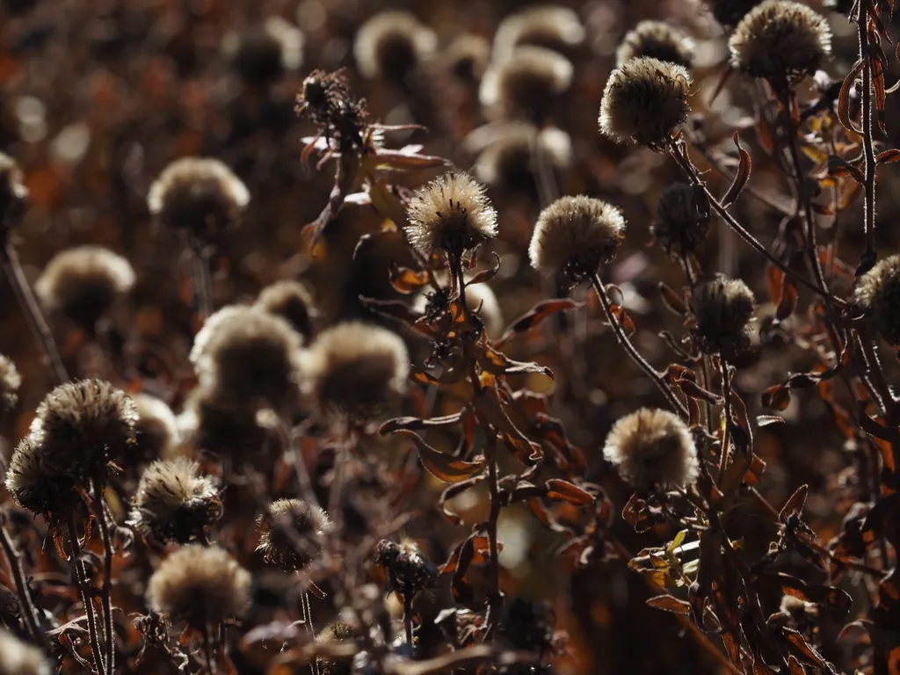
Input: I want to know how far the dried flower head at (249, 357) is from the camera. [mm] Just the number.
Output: 303
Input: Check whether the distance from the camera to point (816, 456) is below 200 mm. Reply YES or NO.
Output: NO.
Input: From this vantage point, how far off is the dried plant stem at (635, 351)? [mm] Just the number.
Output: 273
